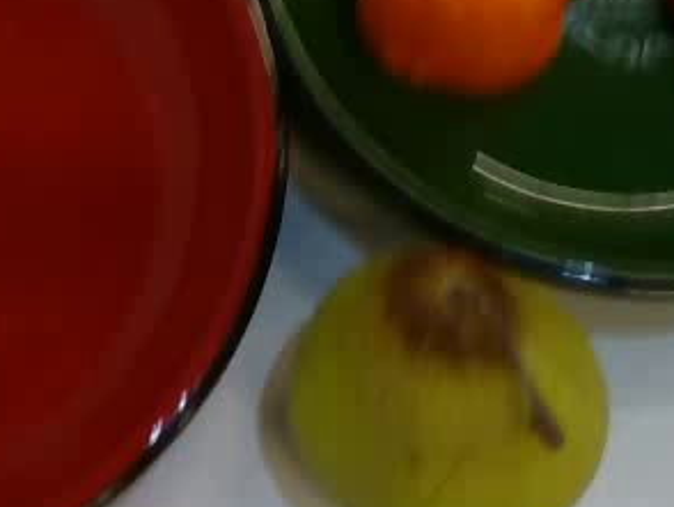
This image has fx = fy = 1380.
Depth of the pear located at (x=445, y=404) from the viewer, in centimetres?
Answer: approximately 30.6 centimetres
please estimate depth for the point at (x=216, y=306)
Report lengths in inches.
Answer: approximately 14.0 inches
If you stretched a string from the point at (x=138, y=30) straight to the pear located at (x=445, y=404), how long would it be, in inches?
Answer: approximately 6.2 inches
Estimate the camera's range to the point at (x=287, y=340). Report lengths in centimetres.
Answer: approximately 38.6 centimetres
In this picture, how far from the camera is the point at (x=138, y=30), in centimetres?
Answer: approximately 39.8 centimetres
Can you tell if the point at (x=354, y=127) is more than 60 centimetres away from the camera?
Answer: no
